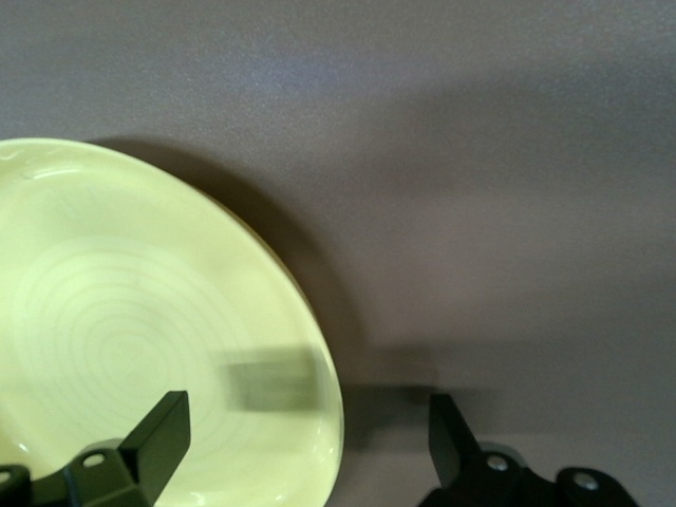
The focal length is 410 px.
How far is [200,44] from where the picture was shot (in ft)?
0.397

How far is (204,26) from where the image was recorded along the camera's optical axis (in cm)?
11.9

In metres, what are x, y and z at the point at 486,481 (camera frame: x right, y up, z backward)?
(0.035, -0.055, -0.098)

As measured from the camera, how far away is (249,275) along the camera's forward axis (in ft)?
0.444

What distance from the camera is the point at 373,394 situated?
15.0cm

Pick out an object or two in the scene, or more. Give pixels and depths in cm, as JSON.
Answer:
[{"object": "yellow plate", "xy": [127, 338], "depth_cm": 15.7}]

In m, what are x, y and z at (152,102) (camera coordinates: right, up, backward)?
(-0.060, 0.048, -0.129)

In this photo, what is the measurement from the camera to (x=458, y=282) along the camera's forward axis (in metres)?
0.131

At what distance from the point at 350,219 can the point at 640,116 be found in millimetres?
84

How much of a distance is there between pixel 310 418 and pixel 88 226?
105 millimetres

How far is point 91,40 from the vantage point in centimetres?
12.6

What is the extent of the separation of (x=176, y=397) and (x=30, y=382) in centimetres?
8.3

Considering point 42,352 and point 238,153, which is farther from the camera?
point 42,352

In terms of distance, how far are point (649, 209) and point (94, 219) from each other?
0.175m

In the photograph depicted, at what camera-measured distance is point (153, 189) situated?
0.427 ft

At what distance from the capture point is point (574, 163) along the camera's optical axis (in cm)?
11.4

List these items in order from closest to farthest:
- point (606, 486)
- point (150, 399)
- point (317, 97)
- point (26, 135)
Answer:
point (606, 486) < point (317, 97) < point (26, 135) < point (150, 399)

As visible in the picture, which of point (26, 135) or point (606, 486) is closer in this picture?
point (606, 486)
